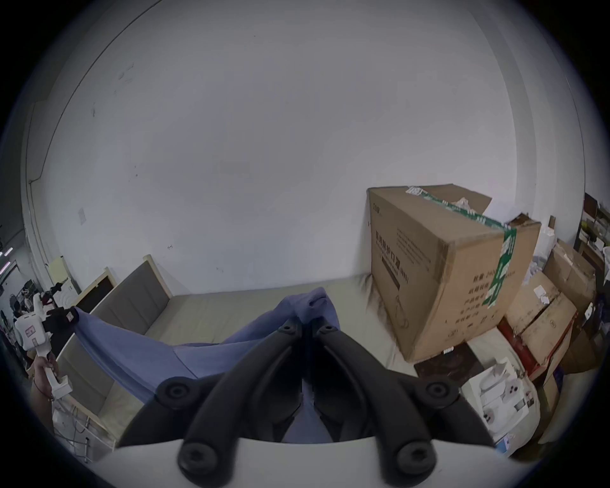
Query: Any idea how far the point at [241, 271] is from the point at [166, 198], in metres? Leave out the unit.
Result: 0.656
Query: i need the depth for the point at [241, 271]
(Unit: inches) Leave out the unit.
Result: 41.9
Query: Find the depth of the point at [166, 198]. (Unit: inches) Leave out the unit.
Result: 33.8
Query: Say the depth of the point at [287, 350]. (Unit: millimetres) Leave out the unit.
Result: 76
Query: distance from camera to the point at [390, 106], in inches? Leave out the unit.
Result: 25.4
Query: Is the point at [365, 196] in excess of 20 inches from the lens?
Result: Yes.
